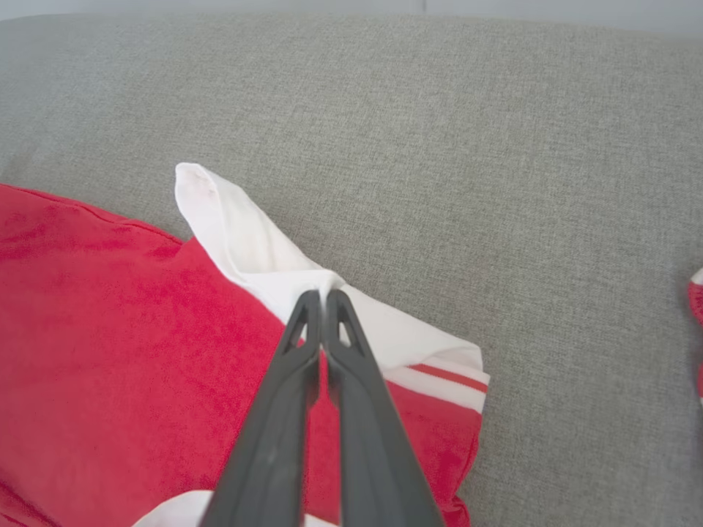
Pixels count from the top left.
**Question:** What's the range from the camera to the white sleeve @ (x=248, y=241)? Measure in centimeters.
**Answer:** It's about 14.8 cm away.

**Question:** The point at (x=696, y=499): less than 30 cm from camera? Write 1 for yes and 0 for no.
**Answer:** 1

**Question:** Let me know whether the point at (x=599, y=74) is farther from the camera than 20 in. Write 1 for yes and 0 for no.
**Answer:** 0

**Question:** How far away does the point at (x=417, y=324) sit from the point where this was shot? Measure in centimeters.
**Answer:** It's 16.0 cm away.

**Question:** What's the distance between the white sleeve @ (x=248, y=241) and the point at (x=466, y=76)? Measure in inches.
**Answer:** About 6.9 in apart.

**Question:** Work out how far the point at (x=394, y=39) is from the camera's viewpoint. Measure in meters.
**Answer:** I'd estimate 0.252 m.

